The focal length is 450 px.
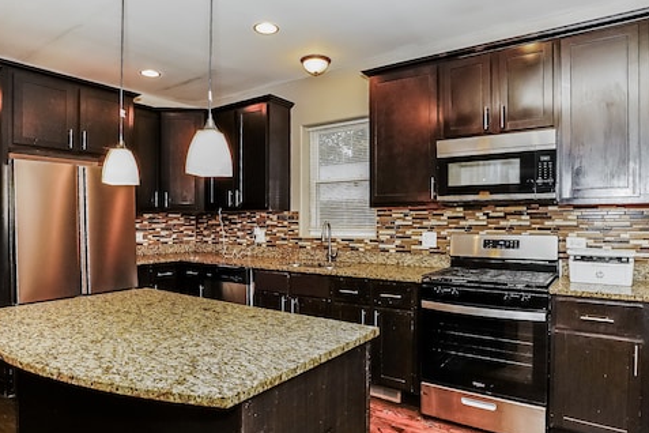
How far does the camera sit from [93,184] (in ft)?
12.5

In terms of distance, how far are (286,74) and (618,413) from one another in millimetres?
3678

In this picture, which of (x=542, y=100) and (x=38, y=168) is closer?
(x=542, y=100)

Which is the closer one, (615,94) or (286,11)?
(615,94)

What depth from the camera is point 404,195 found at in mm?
3335

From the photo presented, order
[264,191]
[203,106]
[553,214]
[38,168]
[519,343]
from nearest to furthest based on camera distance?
[519,343]
[553,214]
[38,168]
[264,191]
[203,106]

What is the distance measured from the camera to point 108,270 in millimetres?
3897

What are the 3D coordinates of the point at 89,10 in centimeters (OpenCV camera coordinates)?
(-150, -132, 309)

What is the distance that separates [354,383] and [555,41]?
241 cm

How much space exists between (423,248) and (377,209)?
52 centimetres

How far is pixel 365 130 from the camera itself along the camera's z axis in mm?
4087

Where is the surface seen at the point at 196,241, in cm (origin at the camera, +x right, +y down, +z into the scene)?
(-149, 30, 543)

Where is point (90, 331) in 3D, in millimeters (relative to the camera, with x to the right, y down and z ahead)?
(-831, 413, 1659)

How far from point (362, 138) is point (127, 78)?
2.33 meters

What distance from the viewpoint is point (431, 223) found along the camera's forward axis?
11.7ft

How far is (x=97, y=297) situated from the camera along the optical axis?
93.4 inches

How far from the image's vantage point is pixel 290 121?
178 inches

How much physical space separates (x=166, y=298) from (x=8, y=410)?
182 cm

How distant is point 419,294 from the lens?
2965 mm

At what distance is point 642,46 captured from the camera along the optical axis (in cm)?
249

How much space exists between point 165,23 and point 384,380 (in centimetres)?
291

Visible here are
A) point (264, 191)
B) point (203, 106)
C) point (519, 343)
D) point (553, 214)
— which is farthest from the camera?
point (203, 106)
